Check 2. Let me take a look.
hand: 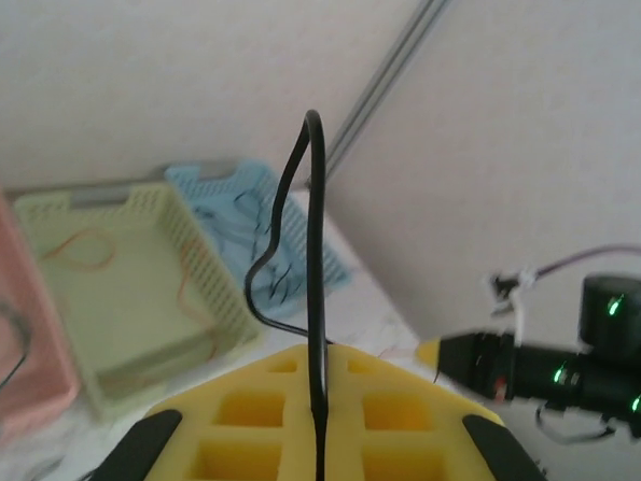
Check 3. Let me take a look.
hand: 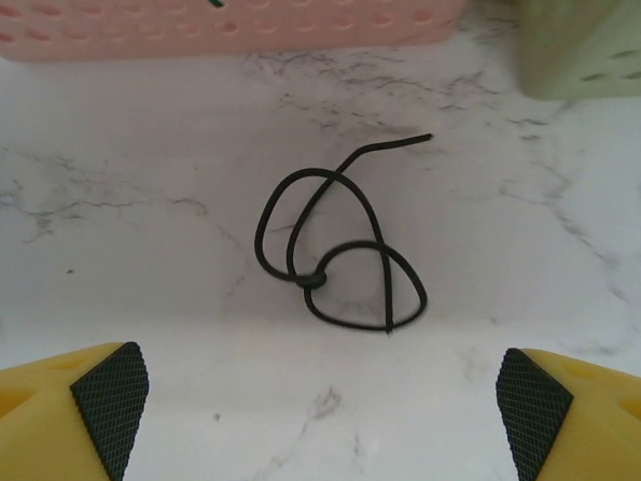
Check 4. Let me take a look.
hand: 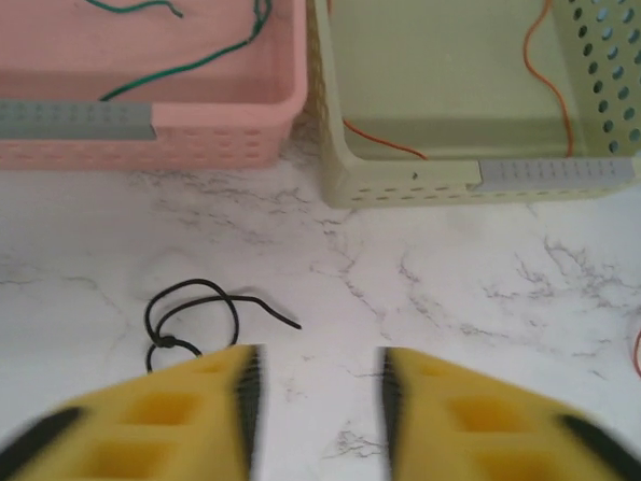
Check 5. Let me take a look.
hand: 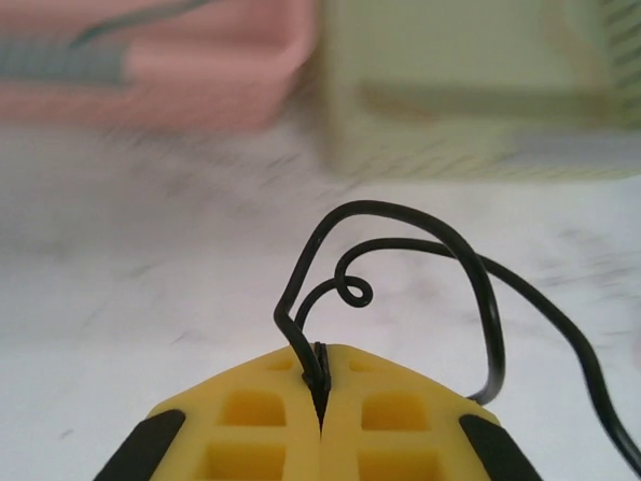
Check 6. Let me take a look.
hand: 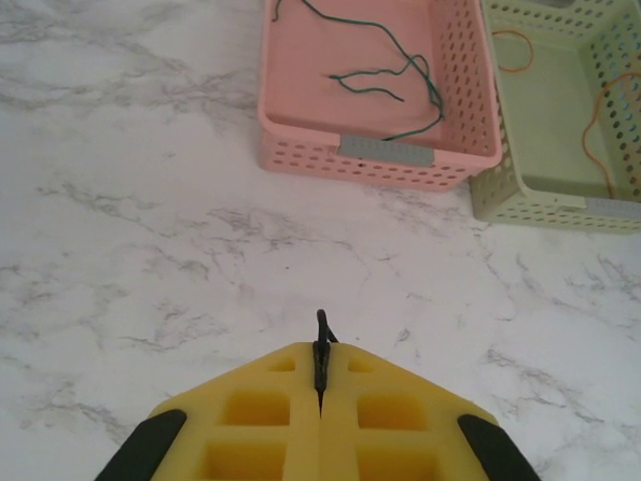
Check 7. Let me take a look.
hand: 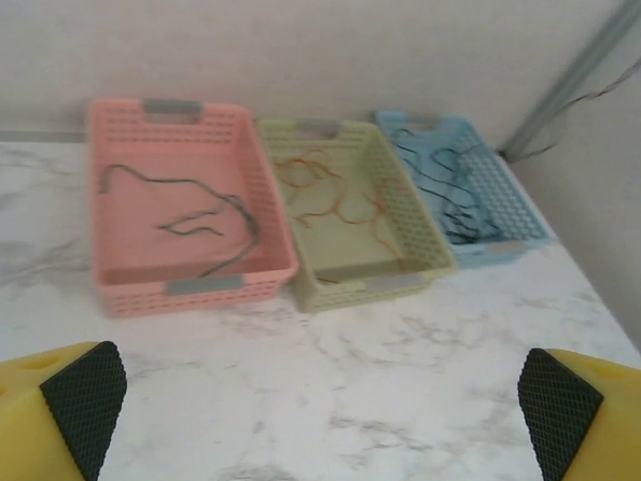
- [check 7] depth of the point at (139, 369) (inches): 17
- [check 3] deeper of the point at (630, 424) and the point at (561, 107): point at (561, 107)
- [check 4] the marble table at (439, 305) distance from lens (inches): 10
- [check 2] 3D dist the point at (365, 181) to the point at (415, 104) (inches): 8
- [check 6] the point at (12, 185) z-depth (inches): 13
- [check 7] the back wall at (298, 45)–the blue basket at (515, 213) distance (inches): 18
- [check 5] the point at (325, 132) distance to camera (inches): 9
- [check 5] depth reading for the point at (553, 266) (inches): 10
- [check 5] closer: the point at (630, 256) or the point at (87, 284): point at (87, 284)
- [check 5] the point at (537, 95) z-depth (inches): 10
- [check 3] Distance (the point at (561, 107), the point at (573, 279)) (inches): 3
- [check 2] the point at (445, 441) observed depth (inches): 2
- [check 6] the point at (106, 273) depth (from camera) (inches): 13
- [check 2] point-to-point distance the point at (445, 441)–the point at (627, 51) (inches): 28
